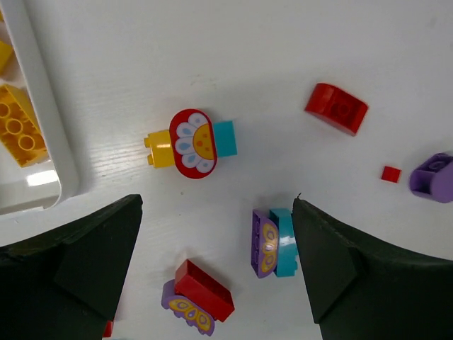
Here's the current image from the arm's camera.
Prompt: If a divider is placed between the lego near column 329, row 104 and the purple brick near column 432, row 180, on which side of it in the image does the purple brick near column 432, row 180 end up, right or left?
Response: right

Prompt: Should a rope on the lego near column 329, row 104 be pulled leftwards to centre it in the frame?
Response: yes

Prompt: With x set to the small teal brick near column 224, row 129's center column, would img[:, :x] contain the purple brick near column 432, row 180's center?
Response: no

